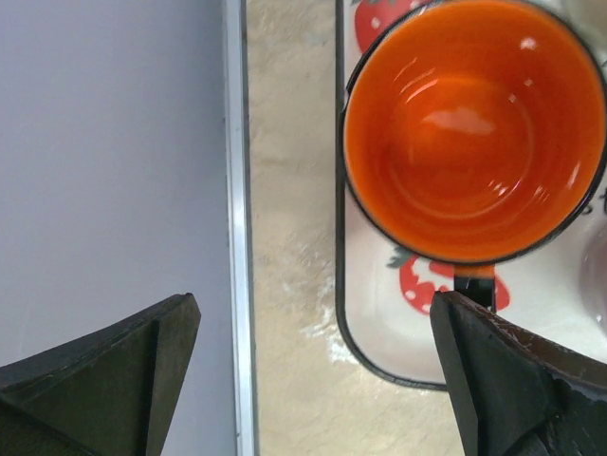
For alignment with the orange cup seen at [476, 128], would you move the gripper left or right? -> Right.
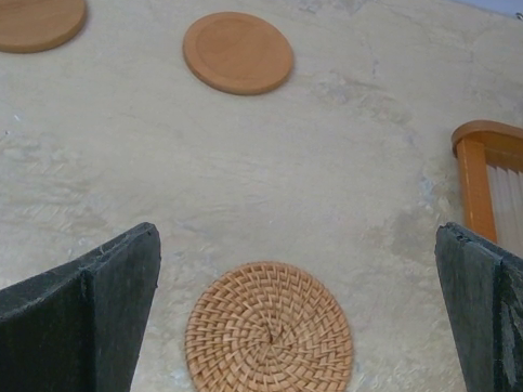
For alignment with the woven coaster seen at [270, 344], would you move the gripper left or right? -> Left.
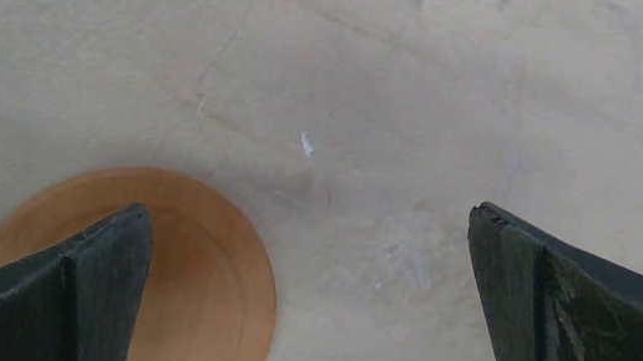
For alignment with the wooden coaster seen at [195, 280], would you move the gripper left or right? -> Left.
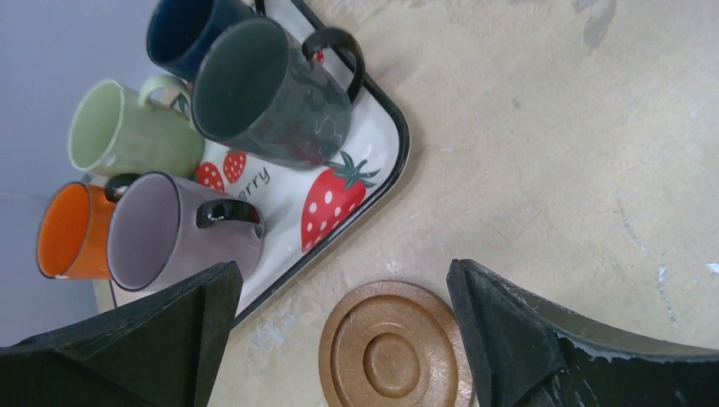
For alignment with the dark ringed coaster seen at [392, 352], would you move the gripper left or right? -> Right.
